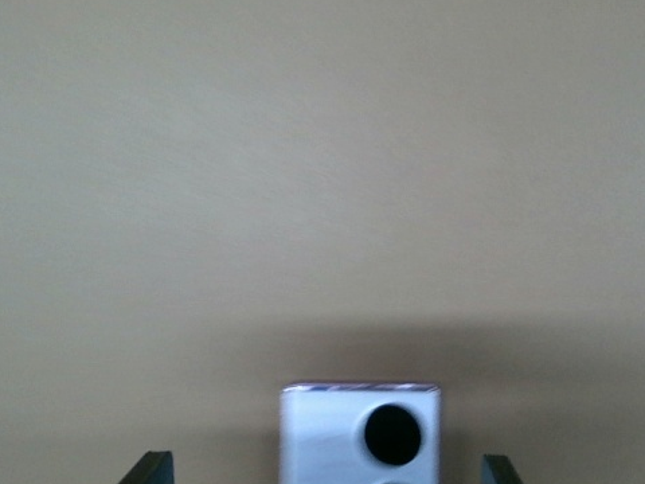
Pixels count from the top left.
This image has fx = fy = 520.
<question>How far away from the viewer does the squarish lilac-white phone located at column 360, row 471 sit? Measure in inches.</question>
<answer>Approximately 9.2 inches.</answer>
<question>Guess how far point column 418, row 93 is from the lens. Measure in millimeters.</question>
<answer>Point column 418, row 93 sits about 268 millimeters away.</answer>
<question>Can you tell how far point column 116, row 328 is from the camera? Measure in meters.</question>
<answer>Looks like 0.271 meters.</answer>
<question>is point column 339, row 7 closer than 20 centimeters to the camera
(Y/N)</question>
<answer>N.</answer>
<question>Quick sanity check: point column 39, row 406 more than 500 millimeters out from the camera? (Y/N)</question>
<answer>N.</answer>
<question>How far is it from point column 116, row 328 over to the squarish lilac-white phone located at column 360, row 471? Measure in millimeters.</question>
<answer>The distance is about 142 millimeters.</answer>
